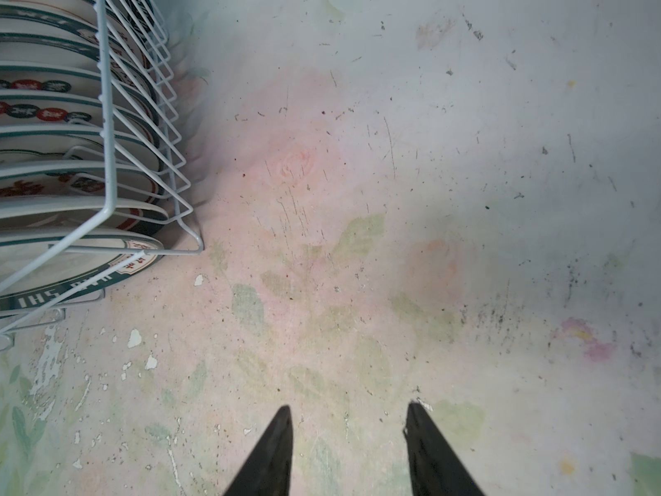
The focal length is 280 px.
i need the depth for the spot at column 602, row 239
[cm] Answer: About 16.1 cm.
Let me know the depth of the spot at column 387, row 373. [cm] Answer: About 19.7 cm.
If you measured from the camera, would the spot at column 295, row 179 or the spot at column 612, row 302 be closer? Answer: The spot at column 612, row 302.
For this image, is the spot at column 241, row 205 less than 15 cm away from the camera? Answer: No.
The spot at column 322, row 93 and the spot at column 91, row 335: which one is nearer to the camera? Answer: The spot at column 322, row 93.
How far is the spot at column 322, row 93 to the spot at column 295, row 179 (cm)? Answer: About 7.8 cm.
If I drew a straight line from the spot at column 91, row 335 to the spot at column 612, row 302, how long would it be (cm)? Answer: About 48.0 cm.
